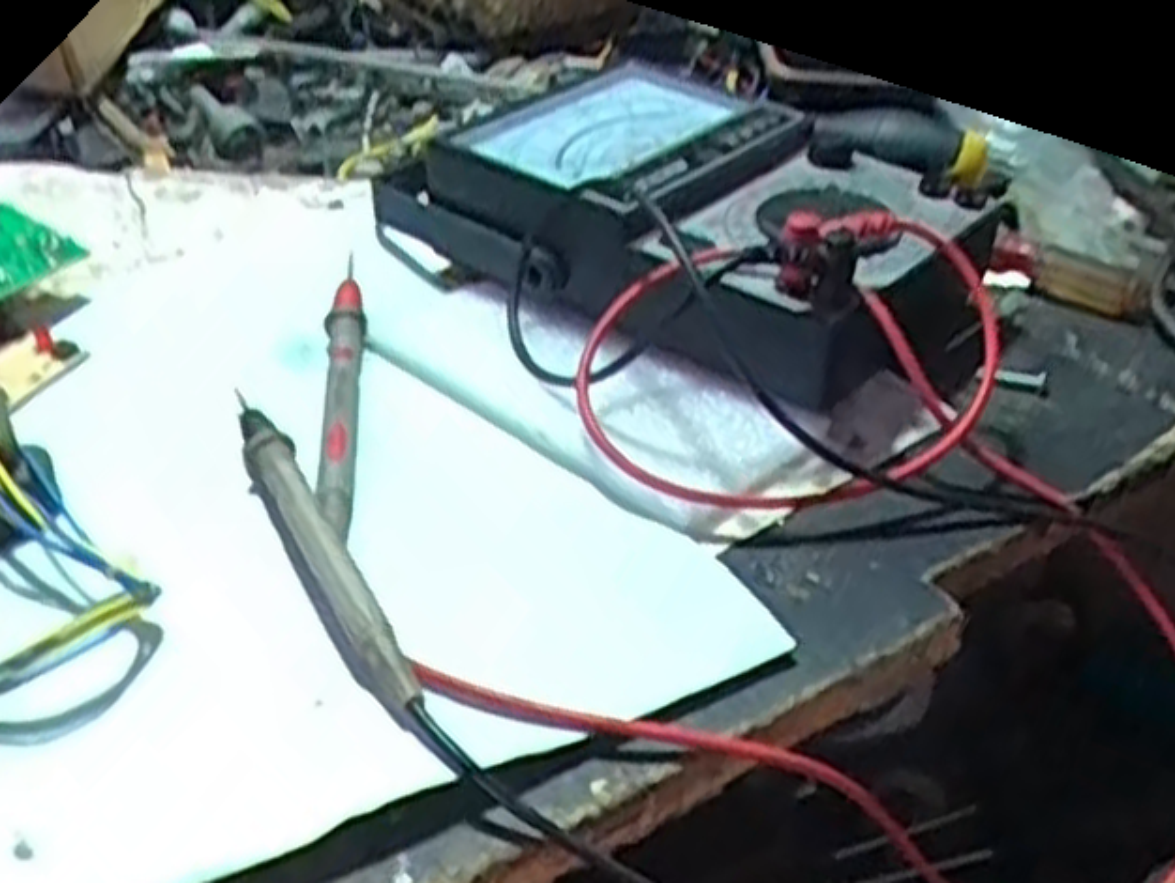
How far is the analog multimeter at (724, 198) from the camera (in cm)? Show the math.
Edges: (376, 182), (978, 317)
True size ≈ 20.4 cm
Size in the image = sqrt((978 - 376)^2 + (317 - 182)^2) = 617 px
Focal length ≈ 1330 px
Depth = focal length * true size / size in the image = 1330 * 20.4 / 617 = 44.0 cm
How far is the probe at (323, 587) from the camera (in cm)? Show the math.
Edges: (240, 411), (414, 731)
True size ≈ 9.2 cm
Size in the image = sqrt((414 - 240)^2 + (731 - 411)^2) = 364 px
Depth = focal length * true size / size in the image = 1330 * 9.2 / 364 = 33.6 cm
